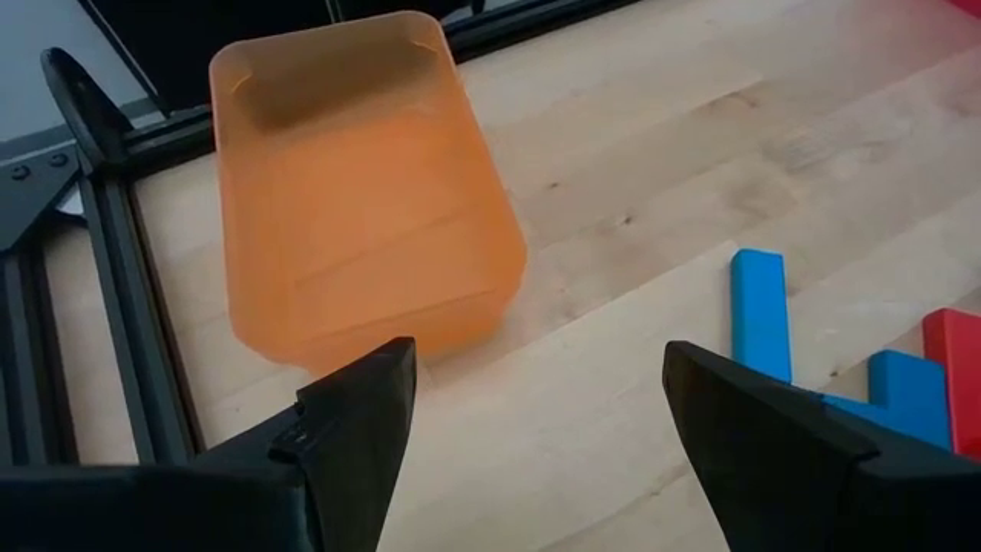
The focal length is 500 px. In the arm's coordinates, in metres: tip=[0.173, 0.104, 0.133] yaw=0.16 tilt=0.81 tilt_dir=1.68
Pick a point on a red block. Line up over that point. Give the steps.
Red block: pixel (952, 327)
Spot straight below the gripper: (499, 453)
Offset right in the picture: about 0.242 m
Offset up in the picture: about 0.063 m
Picture right, in the arm's axes = (cos(yaw), sin(yaw)) = (cos(0.16), sin(0.16)) = (0.987, 0.159)
Picture up, in the arm's axes = (-sin(yaw), cos(yaw)) = (-0.159, 0.987)
Move = offset right * picture right + offset up * picture up = 0.242 * (0.987, 0.159) + 0.063 * (-0.159, 0.987) = (0.229, 0.101) m
Goal = tip + move = (0.173, 0.104) + (0.229, 0.101) = (0.402, 0.205) m
Length of the move = sqrt(0.229^2 + 0.101^2) = 0.250 m
Lined up before the move (within 0.02 m)? 0.250 >= 0.02, so no
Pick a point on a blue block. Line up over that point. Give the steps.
Blue block: pixel (757, 285)
Spot straight below the gripper: (499, 453)
Offset right in the picture: about 0.142 m
Offset up in the picture: about 0.087 m
Picture right, in the arm's axes = (cos(yaw), sin(yaw)) = (cos(0.16), sin(0.16)) = (0.987, 0.159)
Picture up, in the arm's axes = (-sin(yaw), cos(yaw)) = (-0.159, 0.987)
Move = offset right * picture right + offset up * picture up = 0.142 * (0.987, 0.159) + 0.087 * (-0.159, 0.987) = (0.126, 0.108) m
Goal = tip + move = (0.173, 0.104) + (0.126, 0.108) = (0.299, 0.212) m
Length of the move = sqrt(0.126^2 + 0.108^2) = 0.166 m
Lined up before the move (within 0.02 m)? 0.166 >= 0.02, so no
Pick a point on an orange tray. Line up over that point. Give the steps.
Orange tray: pixel (376, 244)
Spot straight below the gripper: (499, 453)
Offset right in the picture: about -0.072 m
Offset up in the picture: about 0.117 m
Picture right, in the arm's axes = (cos(yaw), sin(yaw)) = (cos(0.16), sin(0.16)) = (0.987, 0.159)
Picture up, in the arm's axes = (-sin(yaw), cos(yaw)) = (-0.159, 0.987)
Move = offset right * picture right + offset up * picture up = -0.072 * (0.987, 0.159) + 0.117 * (-0.159, 0.987) = (-0.090, 0.104) m
Goal = tip + move = (0.173, 0.104) + (-0.090, 0.104) = (0.083, 0.208) m
Length of the move = sqrt((-0.090)^2 + 0.104^2) = 0.138 m
Lined up before the move (within 0.02 m)? 0.138 >= 0.02, so no
